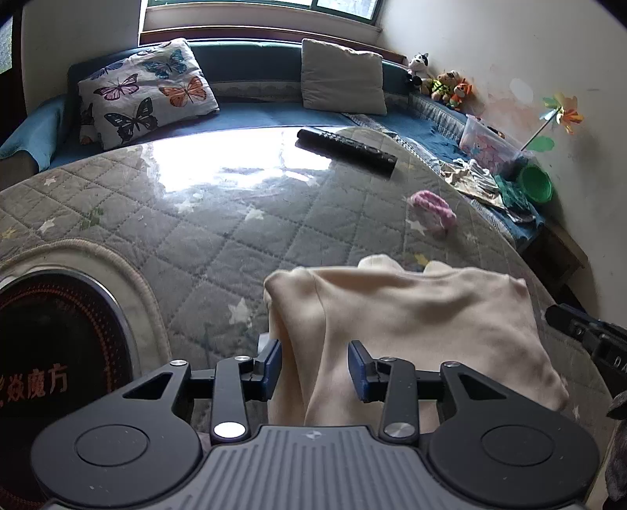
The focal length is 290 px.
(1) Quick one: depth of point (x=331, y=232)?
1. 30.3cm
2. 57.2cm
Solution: 1. 30.3cm
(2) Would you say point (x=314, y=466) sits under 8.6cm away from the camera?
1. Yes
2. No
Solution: 1. Yes
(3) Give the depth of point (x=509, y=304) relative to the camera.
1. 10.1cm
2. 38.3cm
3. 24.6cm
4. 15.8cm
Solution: 3. 24.6cm
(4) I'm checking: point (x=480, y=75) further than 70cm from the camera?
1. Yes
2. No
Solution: 1. Yes
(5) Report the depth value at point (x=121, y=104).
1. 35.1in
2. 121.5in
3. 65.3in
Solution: 1. 35.1in
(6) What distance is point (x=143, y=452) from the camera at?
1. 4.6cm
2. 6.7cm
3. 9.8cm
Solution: 1. 4.6cm
